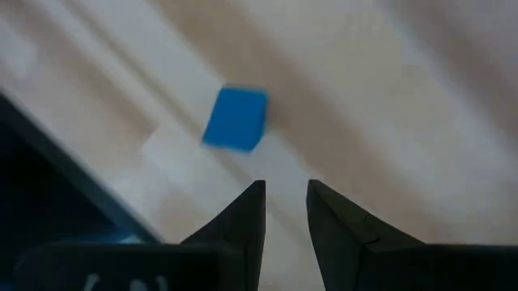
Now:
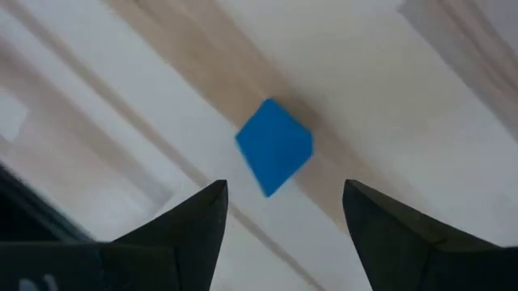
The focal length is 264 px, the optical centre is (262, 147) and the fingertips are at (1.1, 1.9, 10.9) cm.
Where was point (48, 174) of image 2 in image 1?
[50, 107]
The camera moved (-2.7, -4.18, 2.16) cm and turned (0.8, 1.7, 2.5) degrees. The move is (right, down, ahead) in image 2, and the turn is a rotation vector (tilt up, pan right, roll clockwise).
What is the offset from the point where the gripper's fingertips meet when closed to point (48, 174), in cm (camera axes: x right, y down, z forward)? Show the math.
Same point in image 1: (50, 107)
Lens distortion: small
Corrected for the turn = (50, 107) rotated by (-0.8, -1.7, -2.5) degrees = (36, 119)
Parallax in y = 119 - 174 = -55 px
Pixels from centre = 119 - 147 = -28 px
Depth = (focal length * move down - pixels from centre * move ahead) / parallax = (264 * (-4.18) - (-28) * 2.16) / (-55) = (-1103.52 - (-60.48)) / (-55) = -1043.04 / (-55) = 19.0 cm
Right of the camera ≈ -15.7 cm
Down from the camera ≈ 1.9 cm
Offset = (right, down, depth) - fingertips = (-15.7, 1.9, 19.0) - (1.1, 1.9, 10.9) = (-16.8, 0.0, 8.1) cm
Would closing now pinch that exact spot? no
